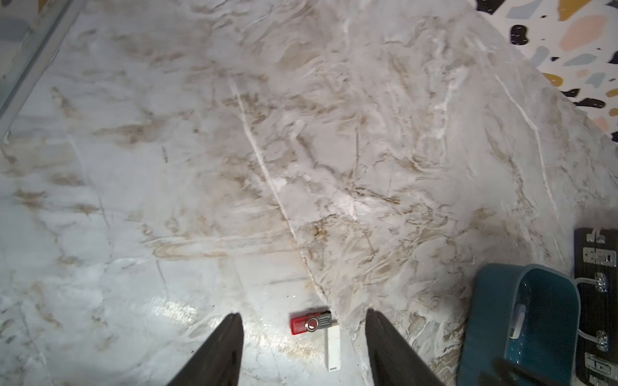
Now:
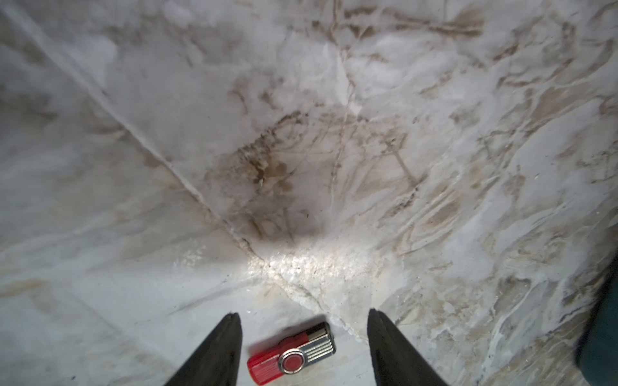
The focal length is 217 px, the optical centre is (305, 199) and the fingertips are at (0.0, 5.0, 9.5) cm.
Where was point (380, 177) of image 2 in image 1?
[360, 245]
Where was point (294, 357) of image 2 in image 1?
[313, 322]
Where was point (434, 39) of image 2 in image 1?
[383, 202]
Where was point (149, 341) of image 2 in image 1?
[251, 296]
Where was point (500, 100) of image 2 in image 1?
[406, 227]
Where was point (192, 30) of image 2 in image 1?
[309, 182]
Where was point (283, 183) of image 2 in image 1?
[324, 238]
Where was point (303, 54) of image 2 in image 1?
[340, 196]
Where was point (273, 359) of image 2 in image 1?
[303, 322]
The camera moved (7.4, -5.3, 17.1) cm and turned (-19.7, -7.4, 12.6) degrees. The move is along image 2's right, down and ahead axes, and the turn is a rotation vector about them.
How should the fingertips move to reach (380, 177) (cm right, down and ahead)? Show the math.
In image 1: (360, 245)
Lens distortion: small, but non-square pixels can throw off triangulation
Estimated depth ≈ 12.6 cm
Right of the camera = (x - centre x) * depth / focal length = (380 - 305) * 12.6 / 217 = 4.4 cm
Down from the camera = (y - centre y) * depth / focal length = (177 - 199) * 12.6 / 217 = -1.3 cm
Offset = (right, down, depth) - fingertips = (4.4, -1.3, 12.6) - (0.0, 5.0, 9.5) = (4.4, -6.3, 3.1) cm
Between the fingers? no
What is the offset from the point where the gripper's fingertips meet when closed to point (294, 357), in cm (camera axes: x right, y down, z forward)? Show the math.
In image 1: (313, 322)
Lens distortion: small
With the camera's turn undone = (313, 322) rotated by (19.7, 7.4, -12.6) degrees = (355, 231)
Disparity in y = 231 - 357 = -126 px
Pixels from centre = 231 - 199 = 32 px
Depth = (focal length * move down - pixels from centre * move ahead) / disparity = (217 * (-5.3) - 32 * 17.1) / (-126) = (-1150.1 - 547.2) / (-126) = -1697.3 / (-126) = 13.5 cm
Right of the camera ≈ -0.7 cm
Down from the camera ≈ 9.2 cm
Offset = (right, down, depth) - fingertips = (-0.7, 9.2, 13.5) - (0.0, 5.0, 9.5) = (-0.7, 4.2, 4.0) cm
Between the fingers? no
